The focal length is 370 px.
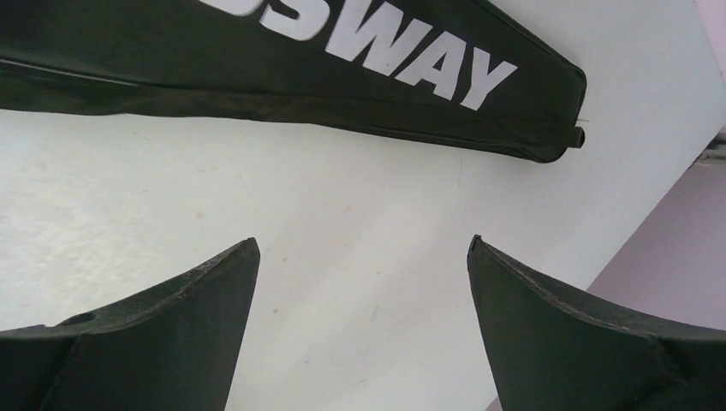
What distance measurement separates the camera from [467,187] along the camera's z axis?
1.151 ft

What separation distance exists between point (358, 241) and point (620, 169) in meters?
0.315

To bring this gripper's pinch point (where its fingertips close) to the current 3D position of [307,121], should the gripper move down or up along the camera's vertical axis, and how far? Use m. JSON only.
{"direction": "up", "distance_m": 0.080}

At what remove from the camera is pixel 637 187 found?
0.429 meters

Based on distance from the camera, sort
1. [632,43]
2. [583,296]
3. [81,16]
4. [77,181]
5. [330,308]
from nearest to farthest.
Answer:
[583,296]
[81,16]
[77,181]
[330,308]
[632,43]

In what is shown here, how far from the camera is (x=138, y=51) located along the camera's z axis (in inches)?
8.85

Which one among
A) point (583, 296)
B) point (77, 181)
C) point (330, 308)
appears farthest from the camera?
point (330, 308)

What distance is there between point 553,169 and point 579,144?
0.129 ft

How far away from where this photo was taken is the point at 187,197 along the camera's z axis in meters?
0.272

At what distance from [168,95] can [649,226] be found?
575 mm

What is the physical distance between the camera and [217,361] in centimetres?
10.7

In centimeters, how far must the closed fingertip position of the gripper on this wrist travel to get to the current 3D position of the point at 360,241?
17.8

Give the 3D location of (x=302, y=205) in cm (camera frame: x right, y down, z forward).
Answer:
(-5.2, 0.0, 30.2)

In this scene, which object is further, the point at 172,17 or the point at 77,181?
the point at 77,181

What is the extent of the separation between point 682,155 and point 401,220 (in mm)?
373

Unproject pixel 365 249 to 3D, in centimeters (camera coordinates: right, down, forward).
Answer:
(-0.1, 3.9, 33.0)

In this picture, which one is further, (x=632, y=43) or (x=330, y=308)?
(x=632, y=43)

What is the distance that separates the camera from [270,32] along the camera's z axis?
24.6 centimetres

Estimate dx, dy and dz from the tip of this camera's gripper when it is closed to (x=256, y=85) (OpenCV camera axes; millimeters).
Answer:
(-74, -100, 103)

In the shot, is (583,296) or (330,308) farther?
(330,308)

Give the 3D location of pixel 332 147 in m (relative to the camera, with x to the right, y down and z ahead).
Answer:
(-0.027, -0.047, 0.299)

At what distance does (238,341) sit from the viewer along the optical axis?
4.97 inches

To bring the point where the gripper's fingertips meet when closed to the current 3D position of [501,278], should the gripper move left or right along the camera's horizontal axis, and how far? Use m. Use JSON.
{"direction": "right", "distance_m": 0.043}

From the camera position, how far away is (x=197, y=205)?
0.903 ft

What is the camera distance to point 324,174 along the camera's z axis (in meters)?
0.302

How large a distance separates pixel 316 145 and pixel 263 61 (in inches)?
2.90

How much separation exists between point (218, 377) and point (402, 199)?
24.2 cm
